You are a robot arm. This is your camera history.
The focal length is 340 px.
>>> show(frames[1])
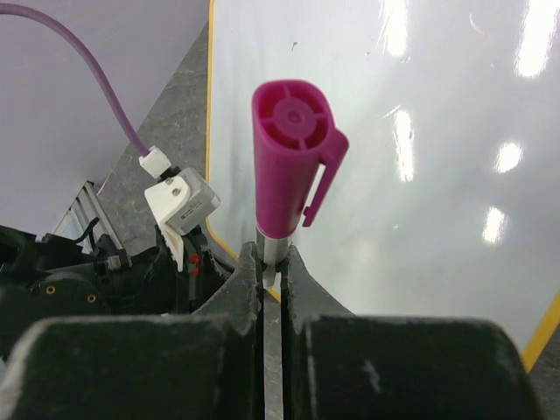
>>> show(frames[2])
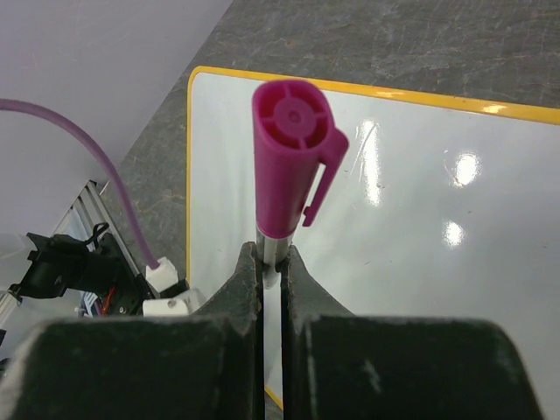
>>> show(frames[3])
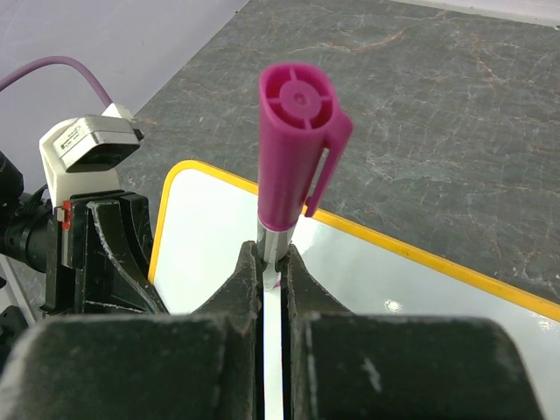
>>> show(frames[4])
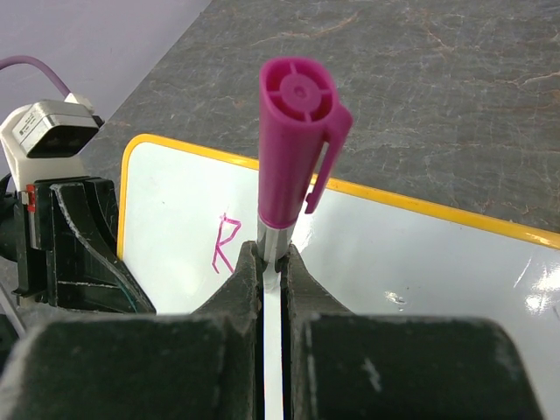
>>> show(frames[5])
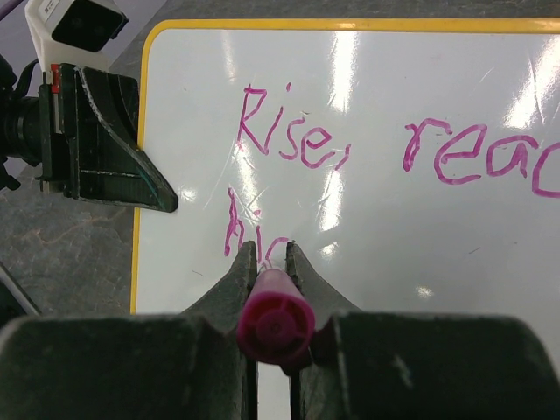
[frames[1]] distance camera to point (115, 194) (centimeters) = 67.7
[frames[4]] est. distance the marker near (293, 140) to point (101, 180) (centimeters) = 27.0
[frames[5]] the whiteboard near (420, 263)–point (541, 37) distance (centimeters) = 10.9
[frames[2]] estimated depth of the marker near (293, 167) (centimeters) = 6.0
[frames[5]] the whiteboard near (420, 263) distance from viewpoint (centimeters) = 17.2
